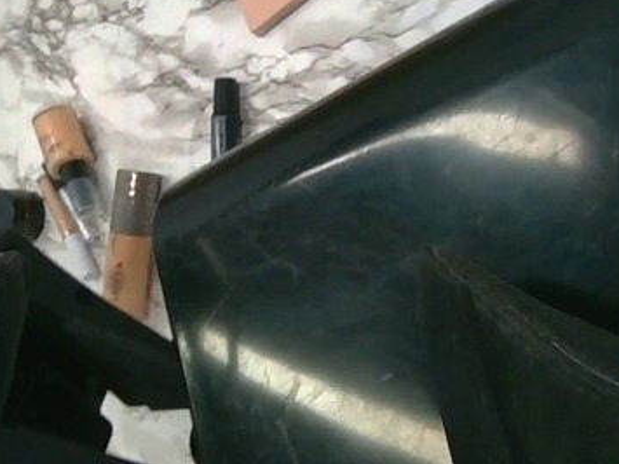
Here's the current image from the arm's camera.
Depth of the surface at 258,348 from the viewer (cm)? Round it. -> 21 centimetres
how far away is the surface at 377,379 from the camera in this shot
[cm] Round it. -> 19 centimetres
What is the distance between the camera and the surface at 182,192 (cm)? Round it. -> 24 centimetres
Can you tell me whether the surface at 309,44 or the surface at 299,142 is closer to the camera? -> the surface at 299,142
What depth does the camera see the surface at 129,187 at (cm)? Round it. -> 48 centimetres
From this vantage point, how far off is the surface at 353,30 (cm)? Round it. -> 41 centimetres
